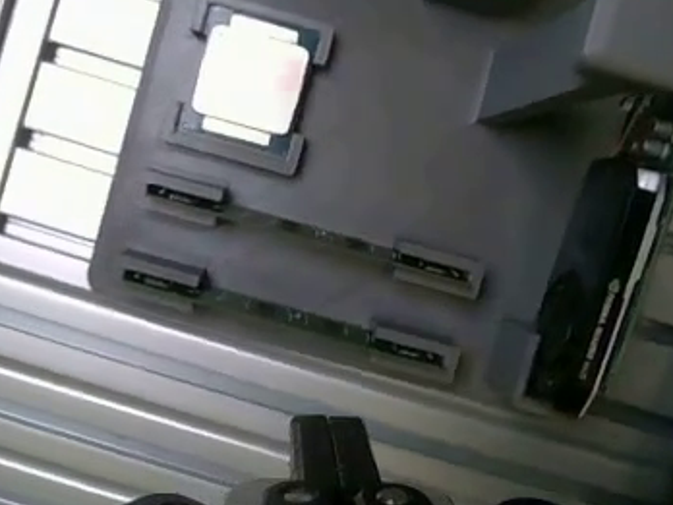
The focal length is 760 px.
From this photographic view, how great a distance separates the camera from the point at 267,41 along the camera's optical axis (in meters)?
0.31

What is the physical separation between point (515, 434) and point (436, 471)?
1.54 inches

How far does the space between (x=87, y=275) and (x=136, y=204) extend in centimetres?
3.9

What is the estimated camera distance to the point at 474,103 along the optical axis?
12.96 inches

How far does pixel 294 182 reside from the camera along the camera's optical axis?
0.33 metres

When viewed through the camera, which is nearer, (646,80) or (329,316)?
(646,80)

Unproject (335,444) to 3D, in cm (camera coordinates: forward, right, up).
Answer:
(14.2, 0.0, -3.5)

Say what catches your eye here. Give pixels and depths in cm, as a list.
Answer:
- card [608,271]: 26.6 cm
- ram [306,233]: 32.7 cm
- CPU [254,78]: 30.8 cm
- grey holder [426,128]: 32.8 cm
- ribbed table [37,391]: 33.5 cm

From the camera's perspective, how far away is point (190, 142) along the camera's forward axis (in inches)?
12.24

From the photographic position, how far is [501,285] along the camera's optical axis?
336 millimetres

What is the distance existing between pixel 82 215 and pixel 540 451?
0.23 meters

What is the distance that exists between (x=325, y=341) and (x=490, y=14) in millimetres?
156

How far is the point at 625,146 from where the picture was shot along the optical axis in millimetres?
291

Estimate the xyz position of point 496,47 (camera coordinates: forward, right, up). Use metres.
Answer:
(0.328, 0.067, 0.088)

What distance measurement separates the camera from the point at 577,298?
281mm

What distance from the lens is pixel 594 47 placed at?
0.641ft

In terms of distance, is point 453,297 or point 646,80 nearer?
point 646,80

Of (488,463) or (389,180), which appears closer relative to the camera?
(389,180)
